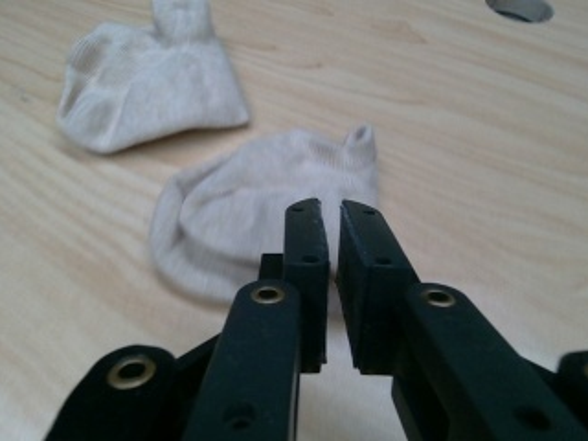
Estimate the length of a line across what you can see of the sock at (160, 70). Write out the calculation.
True size ~ 8.1 cm
Edges: (62, 91), (224, 57)
Size in pixels = sqrt((224 - 62)**2 + (91 - 57)**2) = 166 px
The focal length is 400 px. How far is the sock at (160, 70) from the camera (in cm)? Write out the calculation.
Depth = focal length * true size / size in pixels = 400 * 8.1 / 166 = 19.5 cm
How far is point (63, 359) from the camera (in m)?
0.138
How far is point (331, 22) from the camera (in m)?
0.268
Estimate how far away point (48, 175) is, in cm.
18.5
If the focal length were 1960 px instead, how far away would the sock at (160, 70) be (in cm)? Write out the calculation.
Depth = focal length * true size / size in pixels = 1960 * 8.1 / 166 = 95.6 cm
